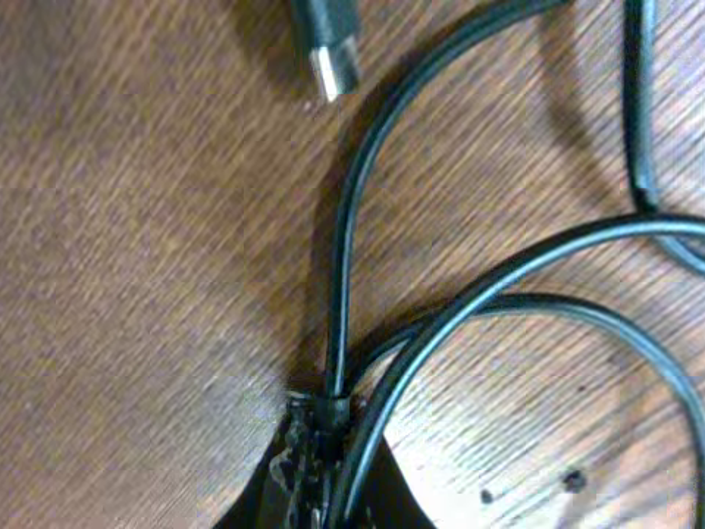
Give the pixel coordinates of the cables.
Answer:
[351,222]

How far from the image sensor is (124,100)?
74 mm

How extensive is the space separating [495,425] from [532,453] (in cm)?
1.2

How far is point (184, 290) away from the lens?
0.087 meters

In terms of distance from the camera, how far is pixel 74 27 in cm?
6.9

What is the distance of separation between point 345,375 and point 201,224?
39 mm

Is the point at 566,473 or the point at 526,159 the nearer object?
the point at 526,159

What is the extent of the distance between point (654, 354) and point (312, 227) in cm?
6.5

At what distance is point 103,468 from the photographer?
107 mm

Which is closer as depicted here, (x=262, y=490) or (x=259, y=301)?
(x=262, y=490)

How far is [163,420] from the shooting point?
0.101 meters

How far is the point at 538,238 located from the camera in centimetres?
8.3

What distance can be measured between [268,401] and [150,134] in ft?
0.185

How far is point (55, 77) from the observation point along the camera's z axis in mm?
72

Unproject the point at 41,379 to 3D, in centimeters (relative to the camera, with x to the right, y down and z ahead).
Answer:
(-6.5, 2.4, 9.7)

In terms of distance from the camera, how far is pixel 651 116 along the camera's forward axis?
7.4cm

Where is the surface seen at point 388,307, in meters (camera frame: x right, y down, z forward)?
(0.007, 0.008, 0.089)
